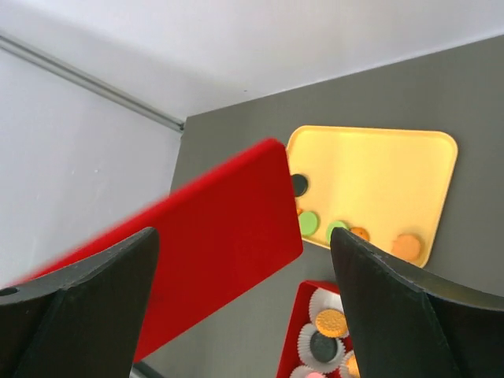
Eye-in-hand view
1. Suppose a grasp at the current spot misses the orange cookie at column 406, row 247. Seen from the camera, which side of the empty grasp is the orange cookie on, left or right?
Right
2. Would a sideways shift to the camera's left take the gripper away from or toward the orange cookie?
Away from
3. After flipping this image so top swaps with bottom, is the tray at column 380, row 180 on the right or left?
Right
